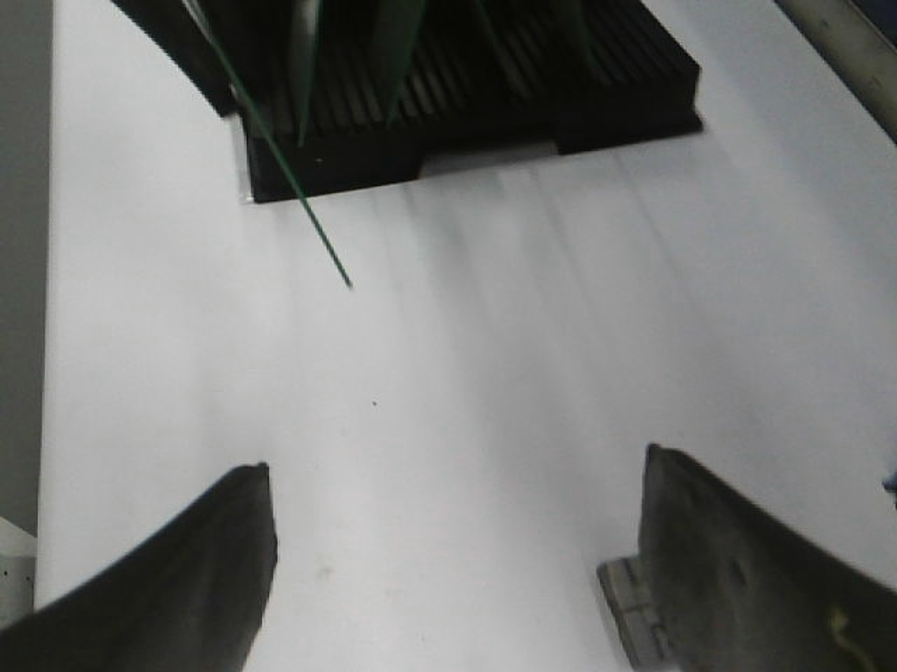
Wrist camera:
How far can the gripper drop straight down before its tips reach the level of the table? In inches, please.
About 6.9 in.

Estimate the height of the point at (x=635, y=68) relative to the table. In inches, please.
About 1.4 in.

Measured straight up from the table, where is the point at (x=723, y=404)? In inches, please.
About 0.0 in.

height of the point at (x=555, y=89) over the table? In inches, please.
About 1.3 in.

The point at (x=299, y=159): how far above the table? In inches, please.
About 0.9 in.

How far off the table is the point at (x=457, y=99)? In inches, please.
About 1.3 in.

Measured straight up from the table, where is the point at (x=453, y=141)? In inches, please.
About 0.7 in.

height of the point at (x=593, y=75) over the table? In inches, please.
About 1.4 in.

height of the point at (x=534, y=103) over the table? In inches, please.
About 1.3 in.

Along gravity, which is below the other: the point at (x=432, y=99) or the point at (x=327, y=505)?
The point at (x=327, y=505).

